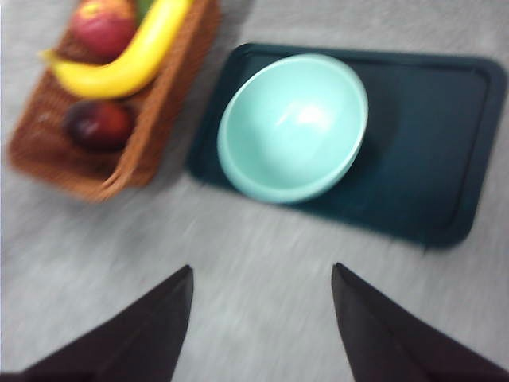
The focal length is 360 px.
Which border of the image, right or left, is nearer to the banana @ column 128, row 64?
left
Scrolling through this picture from its lower end, which of the plum @ column 99, row 124 or the red fruit @ column 104, row 24 do you come across first?
the plum
Which way should the camera pan to push the red fruit @ column 104, row 24 further from the centre of the view, right or left?
right
